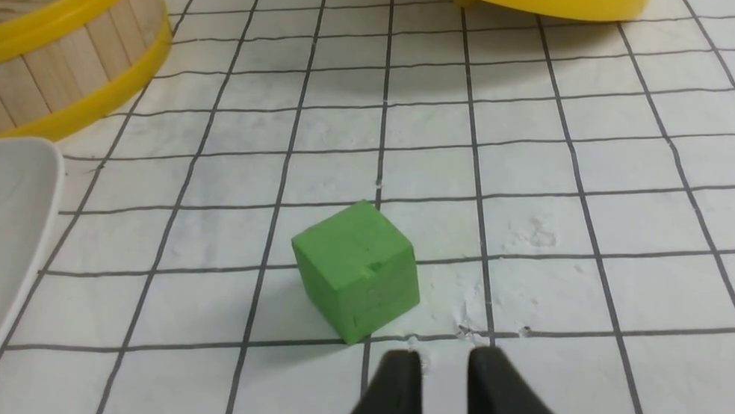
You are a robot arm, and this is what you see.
Q: What depth would a depth sensor at the camera report for pixel column 27, row 396?
A: 0.266 meters
Q: What depth would a depth sensor at the camera report for pixel column 9, row 398?
A: 0.266 meters
Q: What depth would a depth sensor at the camera report for pixel column 337, row 323?
A: 0.262 meters
Q: What depth would a depth sensor at the camera report for pixel column 165, row 403?
A: 0.257 meters
Q: What depth would a depth sensor at the camera report for pixel column 286, row 58?
A: 0.439 meters
Q: What depth would a depth sensor at the camera report for pixel column 709, row 179?
A: 0.316 meters
